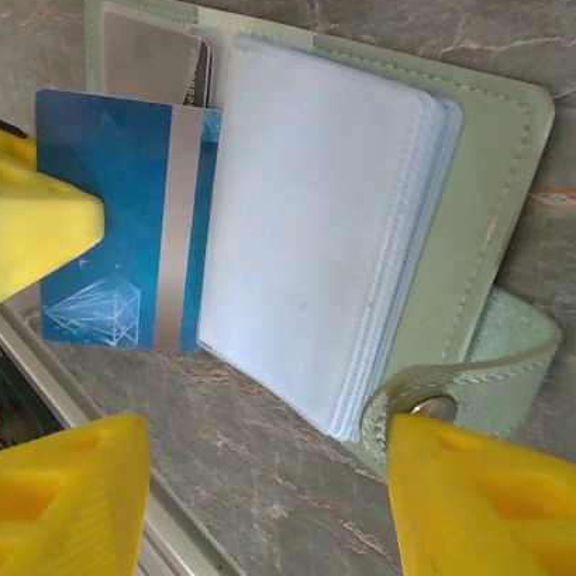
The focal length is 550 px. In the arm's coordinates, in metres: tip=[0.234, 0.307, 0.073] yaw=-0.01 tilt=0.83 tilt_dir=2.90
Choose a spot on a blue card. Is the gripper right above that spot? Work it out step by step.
Blue card: at (138, 154)
Where the gripper would land: (439, 337)
Error right in the image ≈ -0.081 m
Error up in the image ≈ 0.038 m
Image right, in the arm's axes = (cos(yaw), sin(yaw)) = (cos(-0.01), sin(-0.01)) = (1.000, -0.010)
Image up, in the arm's axes = (-sin(yaw), cos(yaw)) = (0.010, 1.000)
Move = error right × image right + error up × image up = -0.081 × (1.000, -0.010) + 0.038 × (0.010, 1.000) = (-0.081, 0.039) m
Goal = tip + move = (0.234, 0.307) + (-0.081, 0.039) = (0.153, 0.346) m
Length of the move = √((-0.081)² + 0.039²) = 0.090 m
Lined up (within 0.02 m)? 0.090 ≥ 0.02, so no
